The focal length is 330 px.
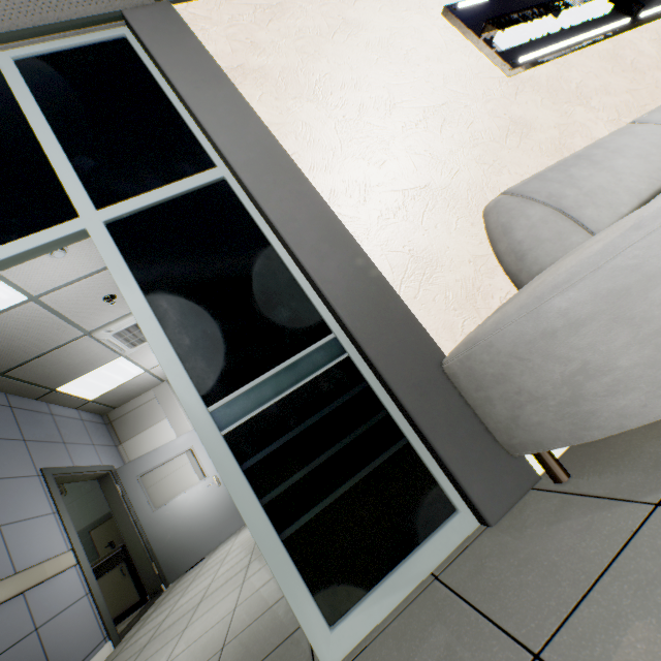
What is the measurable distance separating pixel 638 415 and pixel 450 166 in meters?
1.55

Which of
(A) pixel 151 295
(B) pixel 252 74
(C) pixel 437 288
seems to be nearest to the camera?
(A) pixel 151 295

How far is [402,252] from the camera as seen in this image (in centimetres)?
165

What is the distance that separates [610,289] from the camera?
0.90 m

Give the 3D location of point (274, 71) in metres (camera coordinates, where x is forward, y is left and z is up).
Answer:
(1.99, 0.34, 1.56)

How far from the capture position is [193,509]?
19.1 ft

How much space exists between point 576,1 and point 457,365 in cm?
341

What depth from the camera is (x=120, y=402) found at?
653 centimetres

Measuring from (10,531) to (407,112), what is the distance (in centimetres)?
502

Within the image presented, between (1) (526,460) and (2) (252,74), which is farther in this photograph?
(2) (252,74)

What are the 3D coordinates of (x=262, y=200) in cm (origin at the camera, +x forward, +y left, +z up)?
(161, 33, 63)

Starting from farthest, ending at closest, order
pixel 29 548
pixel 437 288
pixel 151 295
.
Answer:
1. pixel 29 548
2. pixel 437 288
3. pixel 151 295

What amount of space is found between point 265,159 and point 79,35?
4.76 feet

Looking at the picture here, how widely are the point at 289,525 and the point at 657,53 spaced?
437cm

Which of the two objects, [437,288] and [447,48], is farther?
[447,48]

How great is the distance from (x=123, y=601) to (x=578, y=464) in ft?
22.2

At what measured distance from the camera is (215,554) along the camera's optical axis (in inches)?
208

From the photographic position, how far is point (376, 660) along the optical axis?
0.99 m

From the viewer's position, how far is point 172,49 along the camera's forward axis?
1902mm

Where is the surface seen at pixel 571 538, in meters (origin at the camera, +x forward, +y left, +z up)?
(0.94, -0.68, -0.59)

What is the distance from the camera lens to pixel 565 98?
2301 millimetres

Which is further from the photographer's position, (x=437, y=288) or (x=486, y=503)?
(x=437, y=288)

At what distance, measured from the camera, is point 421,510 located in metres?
1.31
